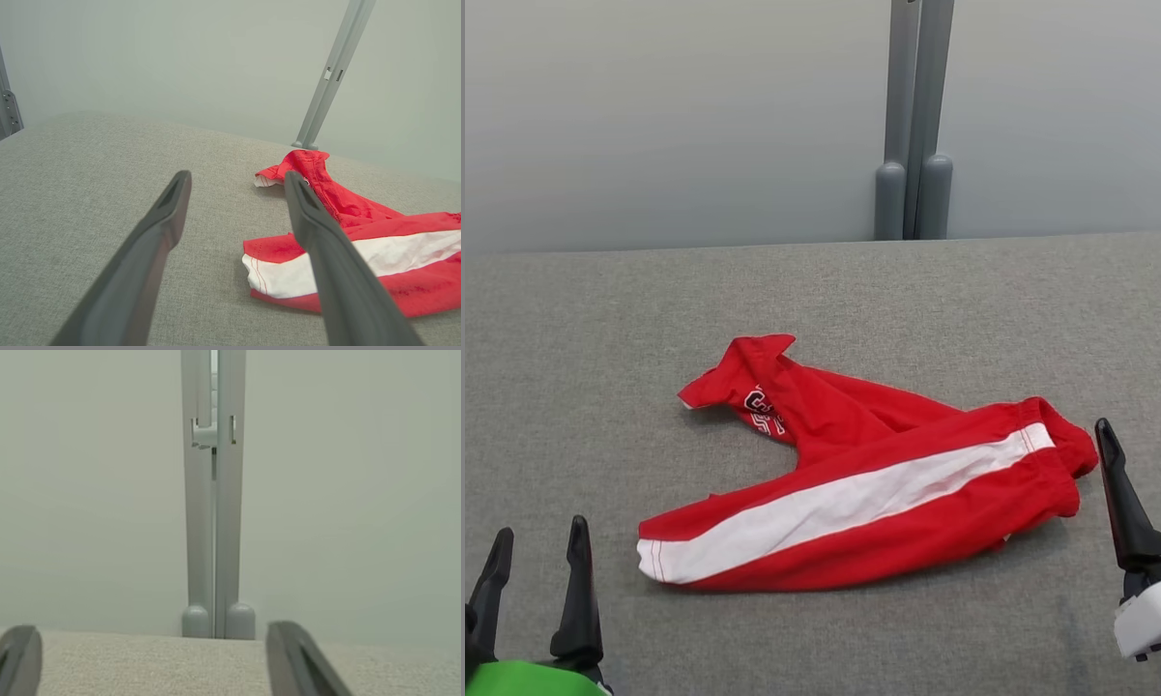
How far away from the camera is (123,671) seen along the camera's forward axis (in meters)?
0.409

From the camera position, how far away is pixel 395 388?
71.3 cm

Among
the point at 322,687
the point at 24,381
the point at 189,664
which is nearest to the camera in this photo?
the point at 322,687

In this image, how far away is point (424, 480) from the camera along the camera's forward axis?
0.743m

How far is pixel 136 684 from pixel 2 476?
0.448 meters

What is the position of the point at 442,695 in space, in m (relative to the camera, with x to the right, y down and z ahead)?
(0.141, 0.116, 0.395)

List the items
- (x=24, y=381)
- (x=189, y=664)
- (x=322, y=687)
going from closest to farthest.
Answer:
(x=322, y=687) < (x=189, y=664) < (x=24, y=381)

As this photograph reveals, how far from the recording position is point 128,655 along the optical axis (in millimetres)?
433

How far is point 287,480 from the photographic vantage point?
74.5 centimetres

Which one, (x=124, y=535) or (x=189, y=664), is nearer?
(x=189, y=664)

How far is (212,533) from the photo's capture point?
763mm

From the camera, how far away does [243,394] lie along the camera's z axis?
71.5cm

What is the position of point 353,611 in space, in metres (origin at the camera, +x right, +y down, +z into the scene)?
(0.165, 0.122, 0.797)

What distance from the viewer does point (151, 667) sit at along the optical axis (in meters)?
0.418

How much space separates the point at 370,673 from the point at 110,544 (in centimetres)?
43.8

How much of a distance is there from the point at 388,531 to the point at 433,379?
0.182m

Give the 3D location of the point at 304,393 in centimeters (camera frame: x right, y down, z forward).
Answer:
(8.5, -14.8, 71.4)

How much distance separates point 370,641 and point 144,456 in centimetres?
39.4

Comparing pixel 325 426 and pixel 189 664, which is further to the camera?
pixel 325 426

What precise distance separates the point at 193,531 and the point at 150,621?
14.6cm

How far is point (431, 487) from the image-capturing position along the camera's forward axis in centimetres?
74.5

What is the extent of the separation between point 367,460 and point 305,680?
66.8cm
